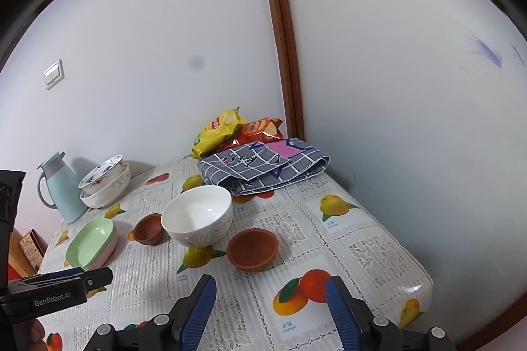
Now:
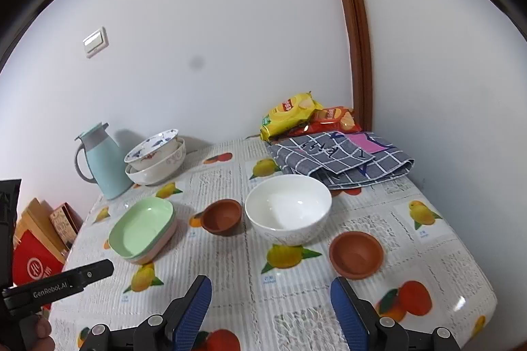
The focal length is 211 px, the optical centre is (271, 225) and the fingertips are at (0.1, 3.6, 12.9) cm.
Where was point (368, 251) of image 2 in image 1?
[265, 245]
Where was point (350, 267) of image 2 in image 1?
[247, 261]
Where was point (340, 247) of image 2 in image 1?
[238, 244]
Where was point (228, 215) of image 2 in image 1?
[156, 227]
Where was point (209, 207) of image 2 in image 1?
[141, 222]
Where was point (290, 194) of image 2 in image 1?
[201, 203]
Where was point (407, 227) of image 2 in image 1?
[314, 220]
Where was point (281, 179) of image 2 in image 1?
[194, 190]
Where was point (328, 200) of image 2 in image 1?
[227, 204]
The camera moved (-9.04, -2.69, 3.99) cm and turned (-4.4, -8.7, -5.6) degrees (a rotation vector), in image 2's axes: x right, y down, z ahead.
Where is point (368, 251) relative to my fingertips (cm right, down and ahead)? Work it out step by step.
Match in image 1: (265, 245)
Lens distortion: too large to triangulate
Depth by eye: about 25.8 cm
Right of the camera: about 12.9 cm
Down from the camera: about 3.4 cm
From the fingertips = (right, down, depth) - fingertips = (12.9, 3.4, 25.8) - (0.1, 3.6, 12.9) = (12.8, -0.2, 12.9) cm
Between the fingers? no
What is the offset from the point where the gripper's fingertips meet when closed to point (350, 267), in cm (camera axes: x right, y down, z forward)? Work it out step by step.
Match in image 1: (247, 261)
Lens distortion: too large to triangulate
Depth by eye: about 26.0 cm
Right of the camera: about 10.4 cm
Down from the camera: about 5.5 cm
From the fingertips = (right, down, depth) - fingertips = (10.4, 5.5, 26.0) - (0.1, 3.6, 12.9) = (10.3, 1.9, 13.1) cm
Between the fingers? no
